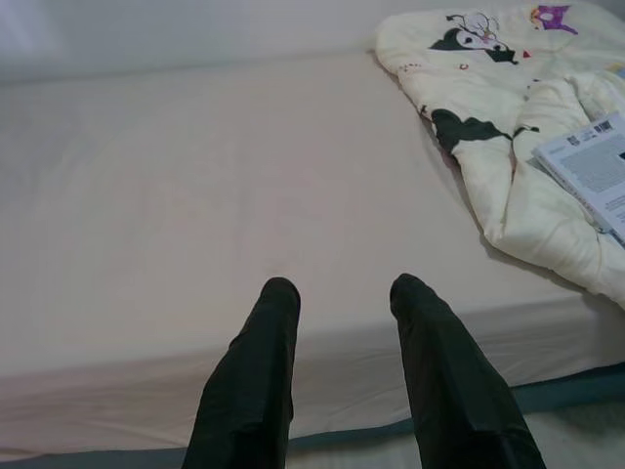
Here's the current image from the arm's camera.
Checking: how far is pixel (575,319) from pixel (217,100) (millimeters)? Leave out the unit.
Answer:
798
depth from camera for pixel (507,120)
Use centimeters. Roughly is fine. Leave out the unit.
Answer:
69
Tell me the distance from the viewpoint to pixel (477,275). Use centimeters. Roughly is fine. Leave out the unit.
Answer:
53
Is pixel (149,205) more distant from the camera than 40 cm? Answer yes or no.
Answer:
Yes
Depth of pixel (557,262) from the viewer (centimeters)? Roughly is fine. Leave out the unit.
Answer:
49
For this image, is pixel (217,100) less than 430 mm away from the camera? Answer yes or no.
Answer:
No
